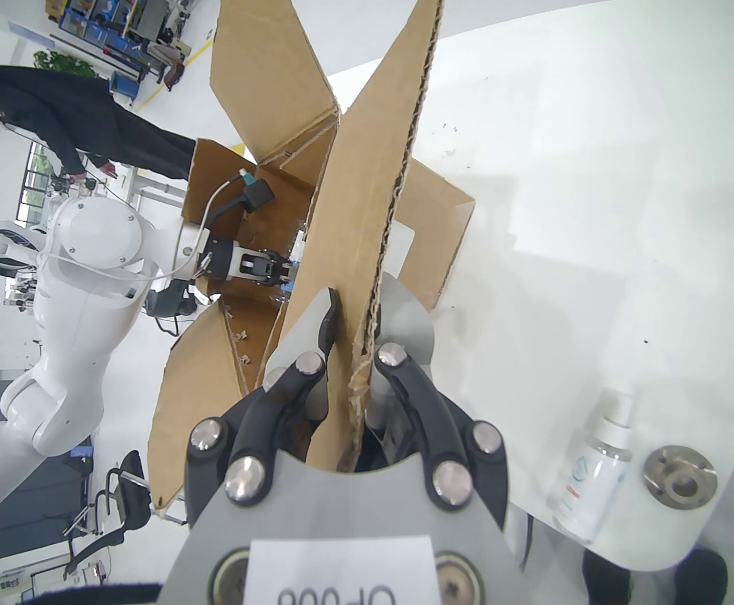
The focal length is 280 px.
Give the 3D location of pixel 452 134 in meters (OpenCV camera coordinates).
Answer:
(0.136, -0.223, 0.384)

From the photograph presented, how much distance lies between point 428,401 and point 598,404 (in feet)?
0.972

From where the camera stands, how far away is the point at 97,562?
10.705ft

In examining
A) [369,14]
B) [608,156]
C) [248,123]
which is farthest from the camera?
[369,14]

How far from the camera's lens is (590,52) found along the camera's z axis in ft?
0.917

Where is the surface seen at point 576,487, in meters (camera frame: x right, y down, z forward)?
(0.204, 0.183, 0.233)

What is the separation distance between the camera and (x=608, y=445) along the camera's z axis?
0.739 feet

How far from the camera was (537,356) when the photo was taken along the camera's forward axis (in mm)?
293

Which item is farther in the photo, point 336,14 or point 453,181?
point 336,14

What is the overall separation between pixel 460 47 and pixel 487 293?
1.211 feet

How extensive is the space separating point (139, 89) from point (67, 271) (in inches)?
259.51

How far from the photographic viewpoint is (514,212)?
323 millimetres

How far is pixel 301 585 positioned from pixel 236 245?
14.45 inches

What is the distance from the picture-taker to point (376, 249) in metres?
0.106

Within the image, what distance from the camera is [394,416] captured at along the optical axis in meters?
0.085

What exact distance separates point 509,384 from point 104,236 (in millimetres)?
474

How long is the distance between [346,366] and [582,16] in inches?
19.20

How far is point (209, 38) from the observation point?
2.904 m

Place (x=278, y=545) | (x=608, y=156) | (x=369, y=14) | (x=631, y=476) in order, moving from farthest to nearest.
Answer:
(x=369, y=14) > (x=608, y=156) > (x=631, y=476) > (x=278, y=545)

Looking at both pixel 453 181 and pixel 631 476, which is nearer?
pixel 631 476

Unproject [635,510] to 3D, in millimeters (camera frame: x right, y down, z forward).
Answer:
(262, 207, 220)

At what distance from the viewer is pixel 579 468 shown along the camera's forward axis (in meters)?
0.235

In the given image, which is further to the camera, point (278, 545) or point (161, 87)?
point (161, 87)
